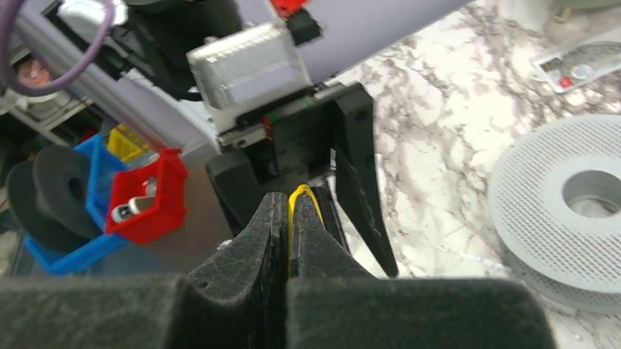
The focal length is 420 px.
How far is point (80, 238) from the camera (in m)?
0.772
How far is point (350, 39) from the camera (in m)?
0.820
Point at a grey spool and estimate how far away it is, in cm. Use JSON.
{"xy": [603, 185], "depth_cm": 43.4}
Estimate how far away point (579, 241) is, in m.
0.394
